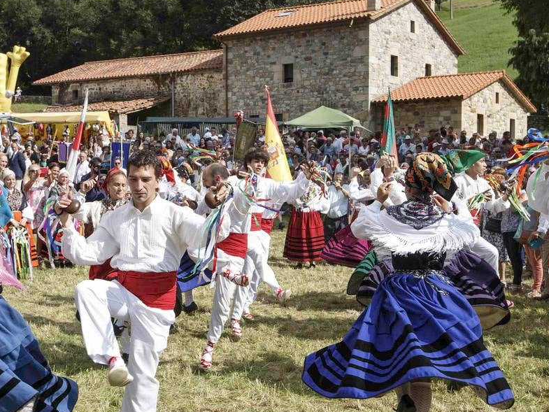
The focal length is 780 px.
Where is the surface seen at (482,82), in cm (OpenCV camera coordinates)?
(875, -520, 3321)

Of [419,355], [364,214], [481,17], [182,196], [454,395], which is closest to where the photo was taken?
[419,355]

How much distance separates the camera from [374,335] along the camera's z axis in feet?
14.8

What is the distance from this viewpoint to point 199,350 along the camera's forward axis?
24.2 feet

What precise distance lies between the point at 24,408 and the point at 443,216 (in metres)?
2.76

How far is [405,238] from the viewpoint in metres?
4.83

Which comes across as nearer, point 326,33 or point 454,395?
point 454,395

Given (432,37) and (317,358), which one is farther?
(432,37)

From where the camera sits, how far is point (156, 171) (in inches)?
184

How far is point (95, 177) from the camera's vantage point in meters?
10.3

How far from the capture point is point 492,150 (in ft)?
71.1

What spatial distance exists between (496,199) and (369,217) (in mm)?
5608

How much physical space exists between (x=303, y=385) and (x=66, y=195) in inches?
113

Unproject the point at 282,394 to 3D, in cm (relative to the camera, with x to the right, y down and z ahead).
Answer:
(6, 148, 613)

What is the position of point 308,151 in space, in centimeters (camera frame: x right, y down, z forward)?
(107, -174, 2508)

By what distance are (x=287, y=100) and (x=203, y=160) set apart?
68.5 feet

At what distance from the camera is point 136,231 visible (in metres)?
4.56

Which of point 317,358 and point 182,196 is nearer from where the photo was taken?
point 317,358

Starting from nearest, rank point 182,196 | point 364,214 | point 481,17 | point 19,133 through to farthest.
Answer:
1. point 364,214
2. point 182,196
3. point 19,133
4. point 481,17

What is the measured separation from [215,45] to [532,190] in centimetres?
5160

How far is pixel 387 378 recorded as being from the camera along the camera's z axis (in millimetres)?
4298

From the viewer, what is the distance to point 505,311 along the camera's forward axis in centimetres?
564

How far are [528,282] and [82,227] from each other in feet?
21.9
